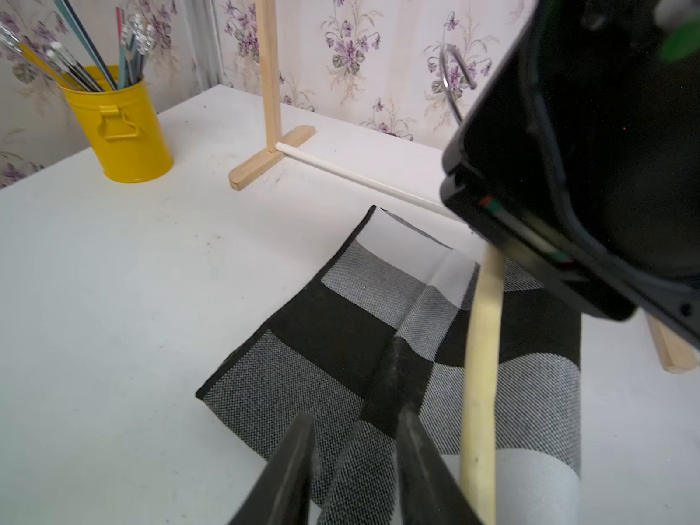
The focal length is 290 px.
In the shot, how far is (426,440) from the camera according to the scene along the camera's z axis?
79mm

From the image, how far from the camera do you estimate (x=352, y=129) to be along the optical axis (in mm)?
616

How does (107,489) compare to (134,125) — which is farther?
(134,125)

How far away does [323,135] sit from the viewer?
0.583 metres

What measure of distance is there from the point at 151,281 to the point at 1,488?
172 millimetres

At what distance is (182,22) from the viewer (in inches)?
23.96

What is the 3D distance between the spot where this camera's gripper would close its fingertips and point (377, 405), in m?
0.154

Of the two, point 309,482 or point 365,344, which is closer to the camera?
point 309,482

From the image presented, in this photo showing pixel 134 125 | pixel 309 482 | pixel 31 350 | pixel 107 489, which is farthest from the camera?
pixel 134 125

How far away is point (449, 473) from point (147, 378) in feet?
0.905

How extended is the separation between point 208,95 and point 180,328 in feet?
1.817

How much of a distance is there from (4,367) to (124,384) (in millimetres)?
103

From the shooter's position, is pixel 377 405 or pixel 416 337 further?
pixel 416 337

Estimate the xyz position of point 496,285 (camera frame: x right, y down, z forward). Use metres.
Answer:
(0.061, 0.009, 0.123)

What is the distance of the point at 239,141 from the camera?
0.533m

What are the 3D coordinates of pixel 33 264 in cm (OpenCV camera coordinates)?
(-34.3, 0.2, 31.8)

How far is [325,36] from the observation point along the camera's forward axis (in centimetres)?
58.7

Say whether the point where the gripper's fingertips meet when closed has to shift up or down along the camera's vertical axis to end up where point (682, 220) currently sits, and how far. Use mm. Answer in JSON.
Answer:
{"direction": "up", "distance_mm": 58}

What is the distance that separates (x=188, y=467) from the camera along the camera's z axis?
0.717 feet

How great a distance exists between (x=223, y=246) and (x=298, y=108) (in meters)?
0.419

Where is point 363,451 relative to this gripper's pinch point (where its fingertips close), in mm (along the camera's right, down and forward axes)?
(9, 77, 118)

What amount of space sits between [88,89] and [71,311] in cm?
23.8

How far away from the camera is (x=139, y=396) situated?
0.246 m

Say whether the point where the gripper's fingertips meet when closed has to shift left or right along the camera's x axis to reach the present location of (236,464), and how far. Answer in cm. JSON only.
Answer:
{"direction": "left", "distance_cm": 8.7}

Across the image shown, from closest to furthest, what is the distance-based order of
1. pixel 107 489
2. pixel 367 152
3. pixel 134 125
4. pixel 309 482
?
pixel 309 482
pixel 107 489
pixel 134 125
pixel 367 152

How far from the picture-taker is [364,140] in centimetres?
58.6

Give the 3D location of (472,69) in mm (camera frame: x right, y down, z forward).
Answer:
(224, -329, 536)
